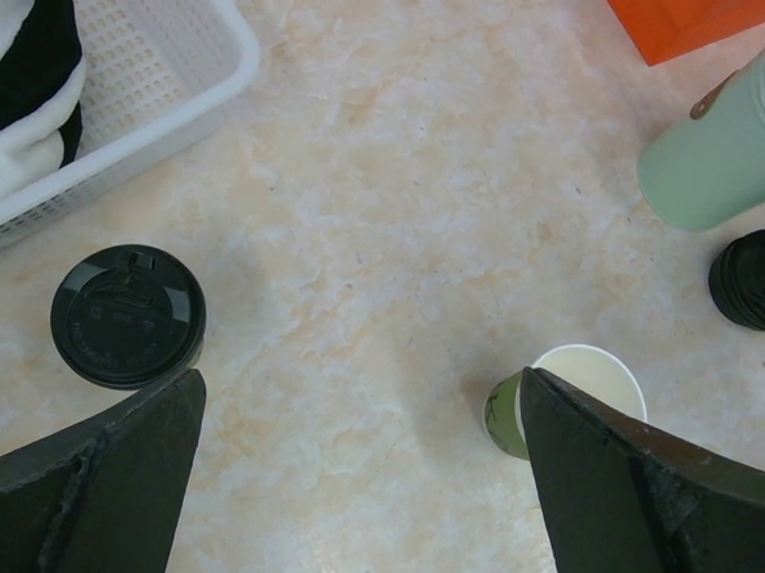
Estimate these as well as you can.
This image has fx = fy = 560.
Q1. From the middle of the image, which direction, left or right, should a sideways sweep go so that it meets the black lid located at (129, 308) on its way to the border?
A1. left

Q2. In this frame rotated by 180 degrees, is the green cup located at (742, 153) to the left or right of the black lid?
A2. left

